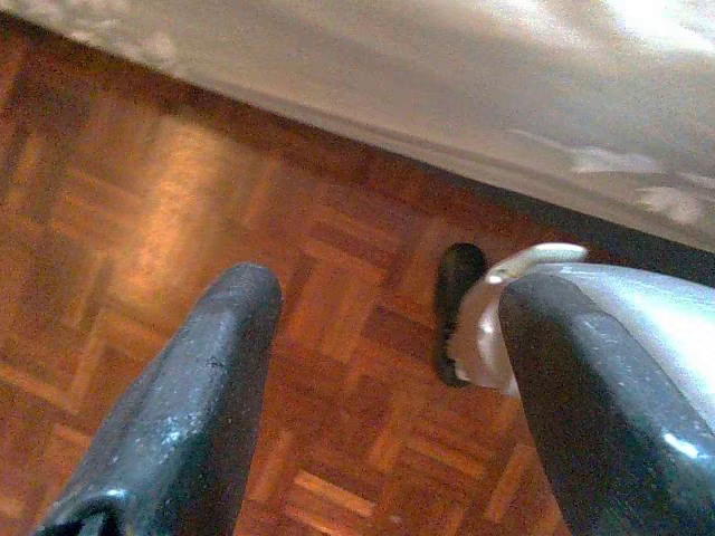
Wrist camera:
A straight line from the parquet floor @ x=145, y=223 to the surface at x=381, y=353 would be 0.404 m long.
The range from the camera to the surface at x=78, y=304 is 0.701 m.
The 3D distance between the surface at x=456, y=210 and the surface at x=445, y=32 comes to 0.405 m.
